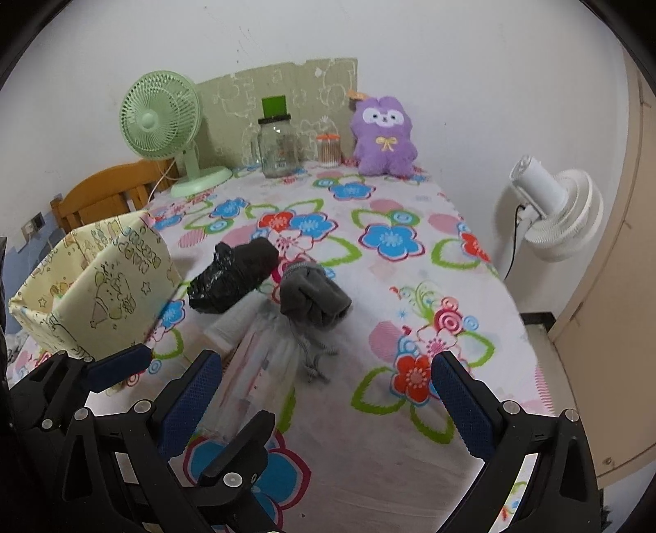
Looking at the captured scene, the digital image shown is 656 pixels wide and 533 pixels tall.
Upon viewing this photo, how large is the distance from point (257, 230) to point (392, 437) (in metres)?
0.30

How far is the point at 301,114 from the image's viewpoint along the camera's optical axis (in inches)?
21.39

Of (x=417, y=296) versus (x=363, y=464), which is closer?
(x=363, y=464)

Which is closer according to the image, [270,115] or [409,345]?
[409,345]

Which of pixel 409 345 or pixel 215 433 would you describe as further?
pixel 409 345

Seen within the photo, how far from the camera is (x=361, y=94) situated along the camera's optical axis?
0.48 meters

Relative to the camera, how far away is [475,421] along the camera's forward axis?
66 millimetres

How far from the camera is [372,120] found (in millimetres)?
459

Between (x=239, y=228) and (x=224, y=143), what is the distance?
1.405 feet

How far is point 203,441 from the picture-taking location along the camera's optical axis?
0.440ft

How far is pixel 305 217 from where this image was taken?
0.36m

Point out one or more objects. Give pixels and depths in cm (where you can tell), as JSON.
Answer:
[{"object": "green desk fan", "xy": [160, 119], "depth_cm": 35.1}, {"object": "yellow cartoon-print fabric box", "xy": [98, 287]}, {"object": "black plastic bag roll", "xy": [230, 276], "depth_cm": 22.3}, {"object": "grey drawstring pouch", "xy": [313, 297], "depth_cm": 18.5}, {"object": "clear plastic pack", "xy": [267, 369]}, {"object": "glass jar", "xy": [279, 146]}]

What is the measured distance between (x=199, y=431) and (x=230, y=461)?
0.297 feet

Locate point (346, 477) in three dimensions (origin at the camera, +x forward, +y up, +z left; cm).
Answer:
(11.8, -11.8, -1.2)

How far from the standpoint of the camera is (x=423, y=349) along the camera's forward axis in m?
0.18

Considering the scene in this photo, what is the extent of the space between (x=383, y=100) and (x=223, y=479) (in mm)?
673

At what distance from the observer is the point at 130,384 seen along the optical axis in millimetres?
164

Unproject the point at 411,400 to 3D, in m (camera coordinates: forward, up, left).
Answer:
(0.153, -0.083, -0.059)
